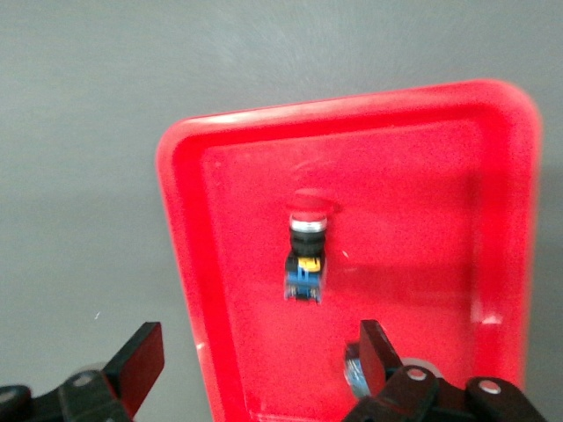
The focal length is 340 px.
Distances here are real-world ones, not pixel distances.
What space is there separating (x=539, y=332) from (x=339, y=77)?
25.4 centimetres

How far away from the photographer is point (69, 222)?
1.121 ft

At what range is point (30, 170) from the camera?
334 millimetres

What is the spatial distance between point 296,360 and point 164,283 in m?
0.149

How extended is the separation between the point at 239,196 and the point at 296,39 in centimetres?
13.0

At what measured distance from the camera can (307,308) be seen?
30.8cm

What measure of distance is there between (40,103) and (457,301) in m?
0.404

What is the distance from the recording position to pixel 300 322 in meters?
0.314

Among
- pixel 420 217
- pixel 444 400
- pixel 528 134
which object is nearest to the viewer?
pixel 444 400

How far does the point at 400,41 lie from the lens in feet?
0.762

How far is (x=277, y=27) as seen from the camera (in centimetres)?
24.7

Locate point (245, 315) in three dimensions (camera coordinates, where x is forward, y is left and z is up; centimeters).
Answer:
(32.6, 3.7, -9.6)

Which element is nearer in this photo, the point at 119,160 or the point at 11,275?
the point at 119,160

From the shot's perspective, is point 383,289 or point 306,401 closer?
point 383,289

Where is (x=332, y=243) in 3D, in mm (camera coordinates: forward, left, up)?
(285, -41, -24)

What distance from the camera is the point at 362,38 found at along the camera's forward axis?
0.237m

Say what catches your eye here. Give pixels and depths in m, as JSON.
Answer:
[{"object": "red tray", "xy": [189, 264], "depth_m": 0.295}]

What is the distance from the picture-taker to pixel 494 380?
9.8cm
